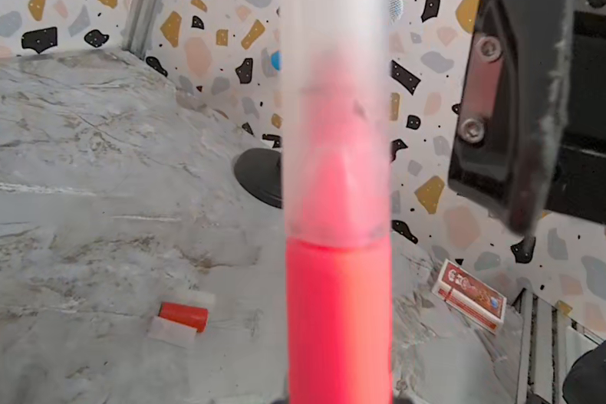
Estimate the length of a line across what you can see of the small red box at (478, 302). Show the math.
True size ≈ 9.1 cm
Edge pixels: (437, 275), (503, 319)
Size in the image = √((503 − 437)² + (319 − 275)²) = 79 px
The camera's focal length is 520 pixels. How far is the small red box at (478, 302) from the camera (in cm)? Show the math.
Depth = focal length × true size / size in the image = 520 × 9.1 / 79 = 59.9 cm
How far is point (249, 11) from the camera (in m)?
0.81
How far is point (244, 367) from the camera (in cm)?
42.5
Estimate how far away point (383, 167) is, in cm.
7.2
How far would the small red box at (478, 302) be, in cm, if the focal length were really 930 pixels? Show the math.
Depth = focal length × true size / size in the image = 930 × 9.1 / 79 = 107.1 cm
